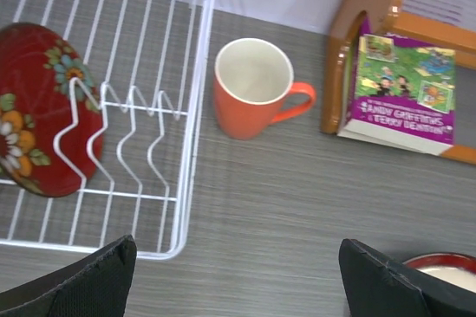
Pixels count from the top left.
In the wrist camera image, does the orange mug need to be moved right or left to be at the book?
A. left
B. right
B
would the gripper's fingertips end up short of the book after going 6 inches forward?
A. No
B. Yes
B
